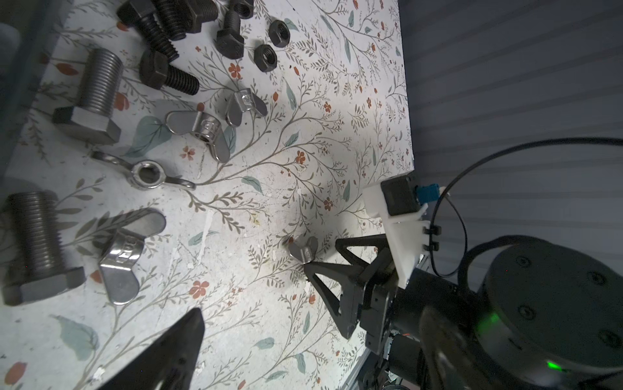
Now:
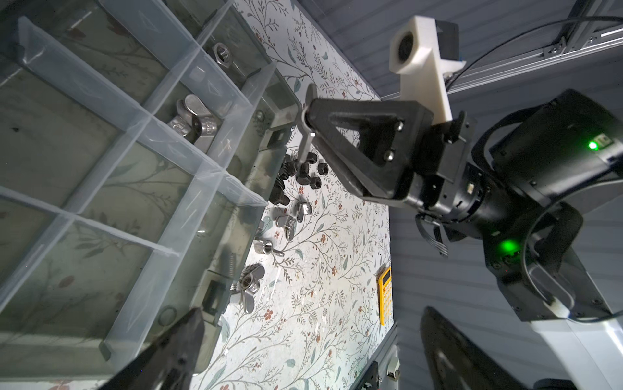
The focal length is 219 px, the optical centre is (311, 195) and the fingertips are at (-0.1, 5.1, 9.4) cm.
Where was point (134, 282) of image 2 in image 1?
out of view
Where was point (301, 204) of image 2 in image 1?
[234, 94]
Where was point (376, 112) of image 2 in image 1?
out of view
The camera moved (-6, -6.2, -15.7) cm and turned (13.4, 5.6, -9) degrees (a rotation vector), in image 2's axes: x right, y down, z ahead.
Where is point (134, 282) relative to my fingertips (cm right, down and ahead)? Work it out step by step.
Match in image 1: out of view, so can't triangulate
Estimated depth ≈ 18.6 cm
Right of the camera ≈ -15.1 cm
Down from the camera ≈ 6.9 cm
From the fingertips = (right, down, depth) - fingertips = (-15.1, 6.9, 18.6) - (-0.1, 5.1, 9.4) = (-15.0, 1.8, 9.2) cm
Between the fingers? no
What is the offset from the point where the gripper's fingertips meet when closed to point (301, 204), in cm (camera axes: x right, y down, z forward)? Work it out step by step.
Match in image 1: (234, 94)
Lens distortion: small
Corrected for the turn = (234, 94) rotated by (-13.4, -5.6, 9) degrees = (229, 137)
Disparity in x = 229 - 301 = -72 px
Pixels from centre = 229 - 311 = -82 px
Depth = (focal length × move right - pixels from centre × move ahead) / disparity = (219 × (-6) - (-82) × (-15.7)) / (-72) = (-1314 - 1287.4) / (-72) = -2601.4 / (-72) = 36.1 cm
Right of the camera = (x - centre x) × depth / focal length = (301 - 311) × 36.1 / 219 = -1.6 cm
Down from the camera = (y - centre y) × depth / focal length = (204 - 195) × 36.1 / 219 = 1.5 cm
From the fingertips = (right, down, depth) - fingertips = (-1.6, 1.5, 36.1) - (-0.1, 5.1, 9.4) = (-1.5, -3.6, 26.7) cm
Between the fingers? no
